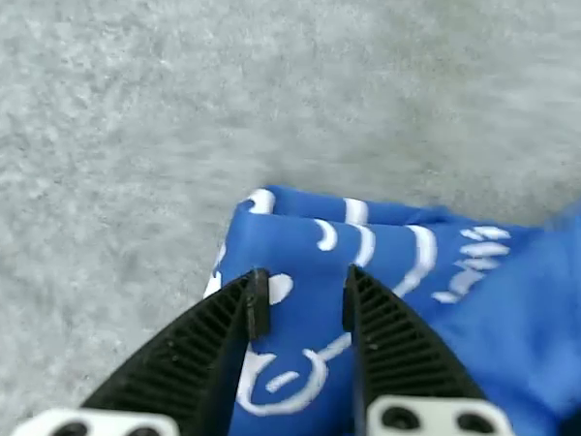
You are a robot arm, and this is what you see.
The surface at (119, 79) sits 0.138 m from the camera.
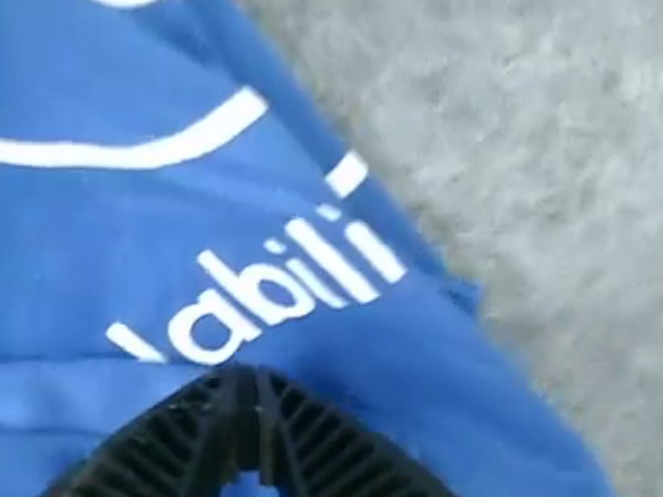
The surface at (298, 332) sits 0.141 m from the camera.
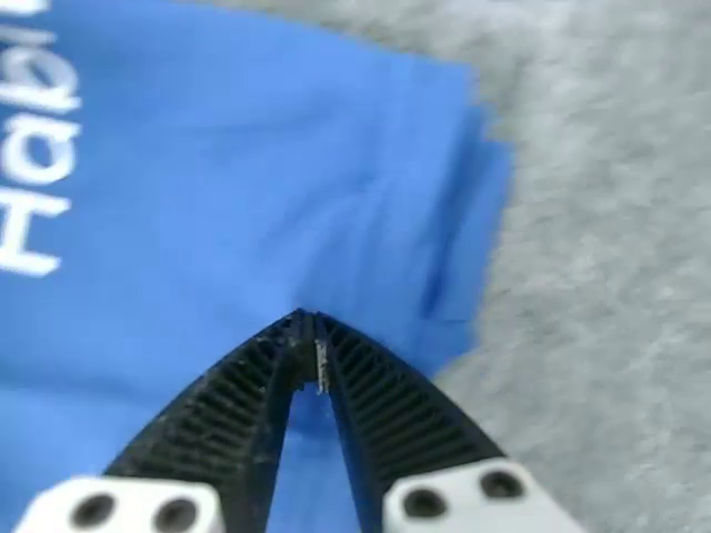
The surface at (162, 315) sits 0.129 m from the camera.
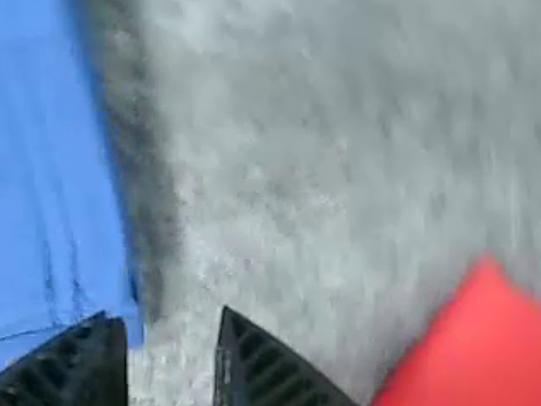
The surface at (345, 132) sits 0.174 m from the camera.
